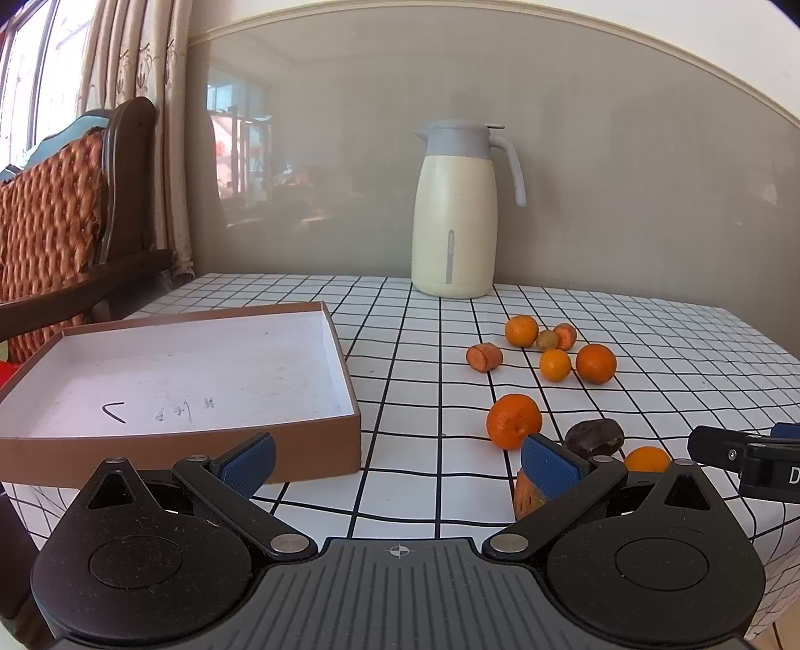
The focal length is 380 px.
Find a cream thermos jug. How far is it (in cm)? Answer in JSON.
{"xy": [454, 249], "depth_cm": 51.7}
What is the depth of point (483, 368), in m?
0.345
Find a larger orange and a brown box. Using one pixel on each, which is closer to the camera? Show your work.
Larger orange: pixel (520, 328), depth ≈ 39.3 cm
Brown box: pixel (154, 391), depth ≈ 28.7 cm
Depths: 28.7 < 39.3
Answer: brown box
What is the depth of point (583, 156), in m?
0.559
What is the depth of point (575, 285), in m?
0.654
